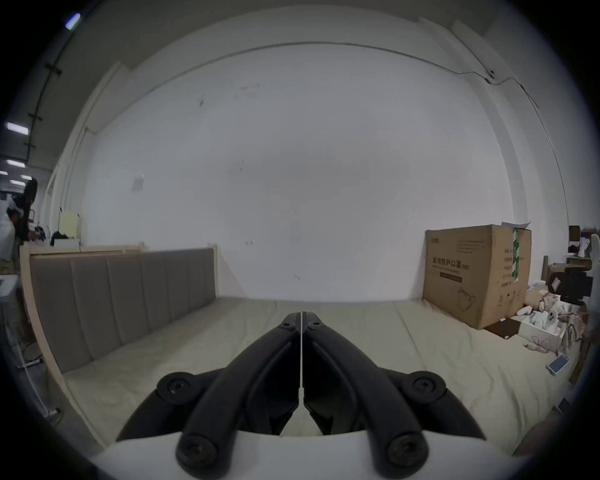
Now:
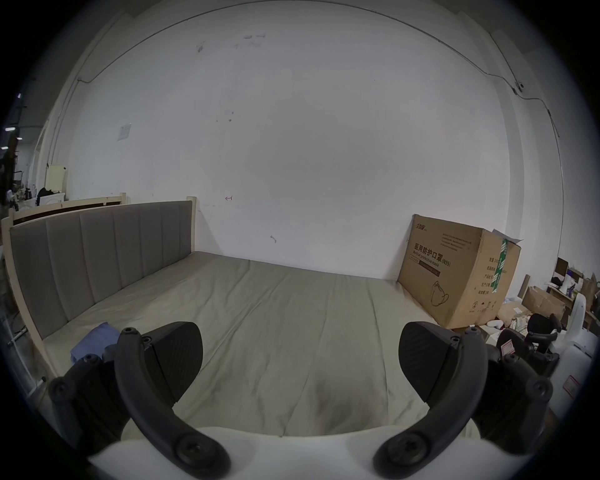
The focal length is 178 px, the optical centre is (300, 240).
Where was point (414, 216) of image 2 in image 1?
[427, 232]
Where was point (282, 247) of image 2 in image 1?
[307, 284]
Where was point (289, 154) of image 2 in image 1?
[301, 195]
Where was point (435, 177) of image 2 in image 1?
[438, 190]
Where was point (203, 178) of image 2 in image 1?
[222, 225]
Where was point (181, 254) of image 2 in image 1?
[206, 300]
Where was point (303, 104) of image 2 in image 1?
[306, 145]
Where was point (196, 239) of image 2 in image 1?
[219, 284]
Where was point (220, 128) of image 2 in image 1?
[233, 177]
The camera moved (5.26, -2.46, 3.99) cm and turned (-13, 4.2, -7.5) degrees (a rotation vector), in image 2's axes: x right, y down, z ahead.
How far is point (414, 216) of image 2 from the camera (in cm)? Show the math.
Same point in image 1: (427, 232)
Lens distortion: too large to triangulate
Depth by eye: about 106.7 cm
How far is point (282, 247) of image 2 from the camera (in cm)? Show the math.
Same point in image 1: (307, 284)
Lens distortion: small
Without the rotation = (307, 284) rotated by (13, -4.2, 7.5) degrees = (291, 243)
Parallax in x = 291 - 282 = 9 px, too small to triangulate
Depth by eye: about 113.9 cm
